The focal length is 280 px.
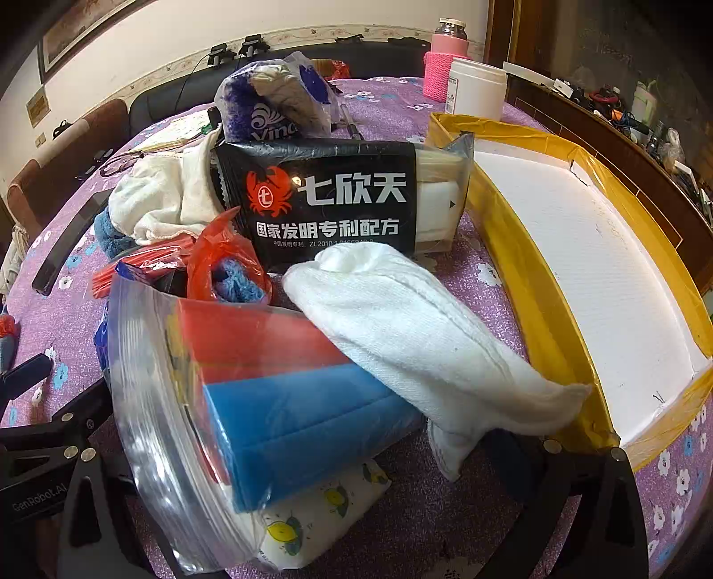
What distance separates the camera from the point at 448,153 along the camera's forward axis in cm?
10.4

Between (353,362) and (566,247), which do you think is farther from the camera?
(566,247)

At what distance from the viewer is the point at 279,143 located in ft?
0.33

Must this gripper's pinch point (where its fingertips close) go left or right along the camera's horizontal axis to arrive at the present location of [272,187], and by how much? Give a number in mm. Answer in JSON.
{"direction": "left", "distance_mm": 36}

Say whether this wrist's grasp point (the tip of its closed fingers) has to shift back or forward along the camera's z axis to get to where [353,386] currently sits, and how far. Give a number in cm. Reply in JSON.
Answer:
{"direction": "back", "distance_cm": 5.5}

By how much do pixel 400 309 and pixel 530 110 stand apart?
136.8 centimetres

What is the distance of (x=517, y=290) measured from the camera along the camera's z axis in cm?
12.9

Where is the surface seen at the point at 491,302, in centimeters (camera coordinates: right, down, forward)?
(7.7, -0.3, 13.9)

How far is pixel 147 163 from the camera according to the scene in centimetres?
14.1

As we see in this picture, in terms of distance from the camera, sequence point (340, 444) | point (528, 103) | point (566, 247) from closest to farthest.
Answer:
point (340, 444), point (566, 247), point (528, 103)

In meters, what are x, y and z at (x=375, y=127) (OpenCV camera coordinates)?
(0.028, -0.217, 0.277)

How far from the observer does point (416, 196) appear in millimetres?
111

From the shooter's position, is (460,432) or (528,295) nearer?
(460,432)

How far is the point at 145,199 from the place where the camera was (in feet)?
0.44

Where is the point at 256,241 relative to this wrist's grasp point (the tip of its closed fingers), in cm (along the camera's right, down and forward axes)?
(-4.9, -7.0, 0.0)

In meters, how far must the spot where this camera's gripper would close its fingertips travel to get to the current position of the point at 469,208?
0.14

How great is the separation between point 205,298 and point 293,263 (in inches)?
2.02

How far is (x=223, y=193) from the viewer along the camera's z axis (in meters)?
0.12

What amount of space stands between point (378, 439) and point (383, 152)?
107 mm

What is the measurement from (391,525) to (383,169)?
145 millimetres

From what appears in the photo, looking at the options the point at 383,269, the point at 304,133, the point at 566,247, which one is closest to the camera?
the point at 383,269

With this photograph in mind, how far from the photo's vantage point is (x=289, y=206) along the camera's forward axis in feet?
0.37

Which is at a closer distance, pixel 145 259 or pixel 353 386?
pixel 353 386

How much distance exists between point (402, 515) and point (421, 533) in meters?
0.01

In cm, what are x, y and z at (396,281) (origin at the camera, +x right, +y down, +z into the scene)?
(1.4, -0.8, 8.3)

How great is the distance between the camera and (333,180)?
10.6 centimetres

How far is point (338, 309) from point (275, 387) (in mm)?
31
